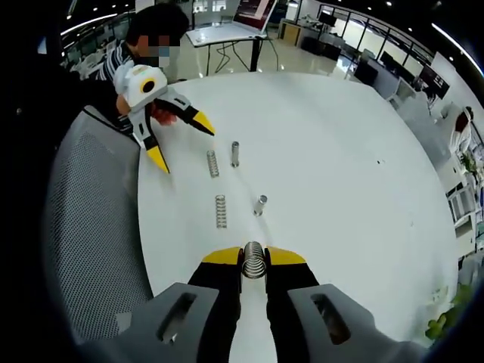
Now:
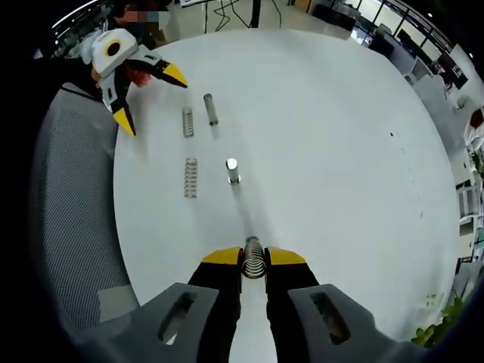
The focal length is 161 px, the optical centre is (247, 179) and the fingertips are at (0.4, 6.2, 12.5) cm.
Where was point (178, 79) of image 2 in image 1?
[207, 127]
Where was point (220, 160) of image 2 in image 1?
[244, 196]
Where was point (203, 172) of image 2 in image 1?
[231, 206]
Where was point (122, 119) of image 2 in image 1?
[157, 157]
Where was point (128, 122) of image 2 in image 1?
[163, 160]
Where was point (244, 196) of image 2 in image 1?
[267, 225]
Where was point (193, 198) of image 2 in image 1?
[224, 228]
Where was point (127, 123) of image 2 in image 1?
[162, 161]
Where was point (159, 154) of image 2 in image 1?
[188, 190]
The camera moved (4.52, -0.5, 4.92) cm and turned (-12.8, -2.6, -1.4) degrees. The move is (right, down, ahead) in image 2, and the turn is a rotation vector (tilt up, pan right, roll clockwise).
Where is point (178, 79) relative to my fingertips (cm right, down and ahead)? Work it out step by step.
Same point in image 1: (207, 127)
Lens distortion: too large to triangulate
Depth ≈ 18.4 cm
Right of the camera ≈ -10.0 cm
Down from the camera ≈ -14.5 cm
Offset = (right, down, depth) - fingertips = (-10.0, -14.5, 18.4) - (0.4, 6.2, 12.5) = (-10.4, -20.7, 5.9) cm
Would closing now pinch that exact spot? no
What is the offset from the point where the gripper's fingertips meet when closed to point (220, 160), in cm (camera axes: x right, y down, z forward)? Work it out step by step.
Same point in image 1: (244, 196)
Lens distortion: small
With the camera's turn undone = (244, 196) rotated by (12.8, 2.6, 1.4) degrees = (251, 160)
Shift in x = 251 - 220 = 31 px
Pixels from centre = 251 - 247 = 4 px
Depth = (focal length · move right - pixels from centre · move ahead) / shift = (161 · 4.52 - 4 · 4.92) / 31 = (727.72 - 19.68) / 31 = 708.04 / 31 = 22.8 cm
Right of the camera = (x - centre x) · depth / focal length = (220 - 247) · 22.8 / 161 = -3.8 cm
Down from the camera = (y - centre y) · depth / focal length = (160 - 179) · 22.8 / 161 = -2.7 cm
Offset = (right, down, depth) - fingertips = (-3.8, -2.7, 22.8) - (0.4, 6.2, 12.5) = (-4.2, -8.9, 10.3) cm
Would closing now pinch that exact spot? no
